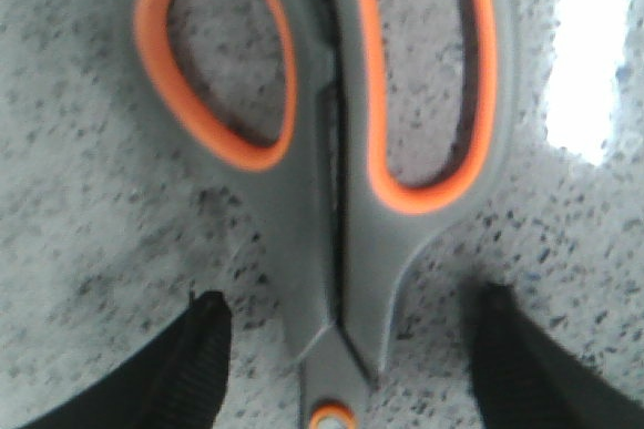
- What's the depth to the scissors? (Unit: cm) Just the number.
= 11.7
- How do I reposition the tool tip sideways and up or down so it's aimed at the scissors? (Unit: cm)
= left by 0.2 / up by 1.7
